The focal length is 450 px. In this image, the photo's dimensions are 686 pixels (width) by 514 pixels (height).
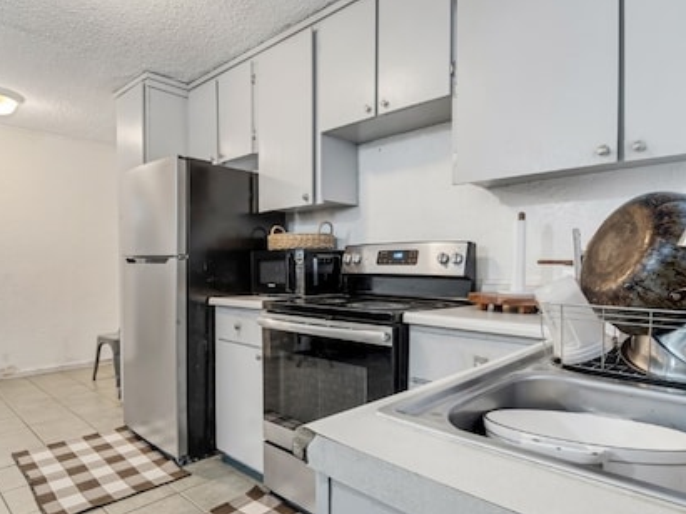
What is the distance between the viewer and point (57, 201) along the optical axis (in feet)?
13.9

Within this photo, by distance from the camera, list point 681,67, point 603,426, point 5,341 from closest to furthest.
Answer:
point 603,426 < point 681,67 < point 5,341

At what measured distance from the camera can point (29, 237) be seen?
4057mm

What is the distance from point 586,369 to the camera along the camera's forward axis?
0.76m

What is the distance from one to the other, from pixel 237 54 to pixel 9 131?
2680mm

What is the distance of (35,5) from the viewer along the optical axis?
2.19 m

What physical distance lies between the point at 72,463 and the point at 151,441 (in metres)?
0.38

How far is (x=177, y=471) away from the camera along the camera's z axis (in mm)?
2145

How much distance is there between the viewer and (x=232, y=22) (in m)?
2.34

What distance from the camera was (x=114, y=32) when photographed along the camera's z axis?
242 cm

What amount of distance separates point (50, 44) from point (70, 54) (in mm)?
117

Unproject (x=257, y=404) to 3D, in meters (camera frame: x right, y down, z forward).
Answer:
(-0.39, 0.69, 2.02)

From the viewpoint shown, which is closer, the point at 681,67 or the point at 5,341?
the point at 681,67

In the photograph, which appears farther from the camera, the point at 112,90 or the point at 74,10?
the point at 112,90

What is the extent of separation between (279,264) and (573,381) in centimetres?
170

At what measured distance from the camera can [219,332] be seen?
88.7 inches

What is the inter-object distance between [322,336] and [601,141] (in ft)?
3.66

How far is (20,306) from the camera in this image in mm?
3984

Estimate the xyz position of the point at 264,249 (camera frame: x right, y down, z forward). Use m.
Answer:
(-0.44, -0.04, 2.53)

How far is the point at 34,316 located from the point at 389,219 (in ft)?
11.9

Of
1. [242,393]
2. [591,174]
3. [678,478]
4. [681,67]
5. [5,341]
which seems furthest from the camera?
[5,341]

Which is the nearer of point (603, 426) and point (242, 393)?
point (603, 426)

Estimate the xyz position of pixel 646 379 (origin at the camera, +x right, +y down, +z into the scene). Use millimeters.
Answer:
(481, 196, 700)
